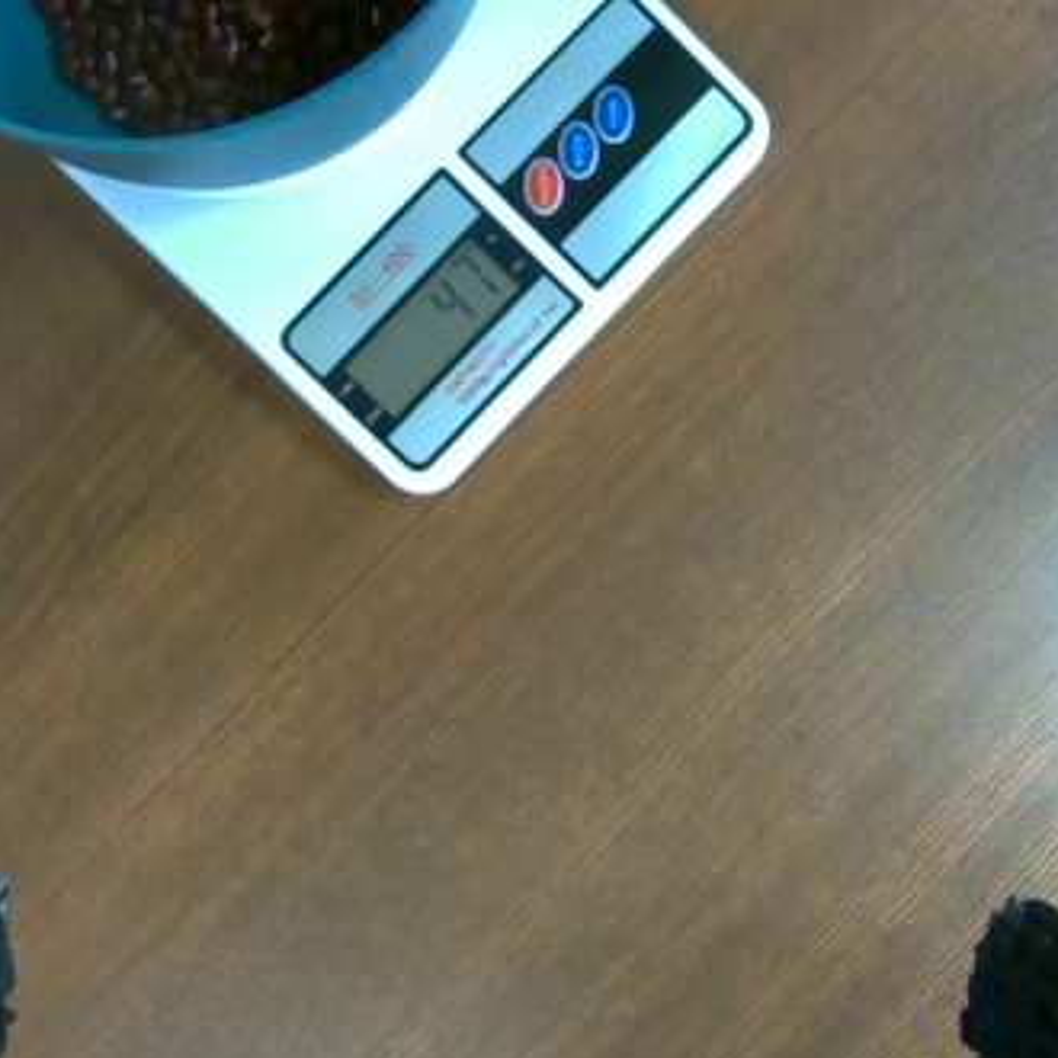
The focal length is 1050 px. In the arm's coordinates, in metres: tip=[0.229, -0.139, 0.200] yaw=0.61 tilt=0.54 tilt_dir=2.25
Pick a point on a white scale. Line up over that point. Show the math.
White scale: at (424, 270)
Going straight down, the gripper lands at: (537, 757)
Gap right in the picture ≈ -0.032 m
Gap up in the picture ≈ 0.137 m
Picture right, in the arm's axes = (cos(yaw), sin(yaw)) = (cos(0.61), sin(0.61)) = (0.820, 0.573)
Picture up, in the arm's axes = (-sin(yaw), cos(yaw)) = (-0.573, 0.820)
Move = gap right × picture right + gap up × picture up = -0.032 × (0.820, 0.573) + 0.137 × (-0.573, 0.820) = (-0.105, 0.094) m
New position = tip + move = (0.229, -0.139) + (-0.105, 0.094) = (0.124, -0.045) m
Length of the move = √((-0.105)² + 0.094²) = 0.141 m
Lined up to begin with (within 0.02 m)? 0.141 ≥ 0.02, so no
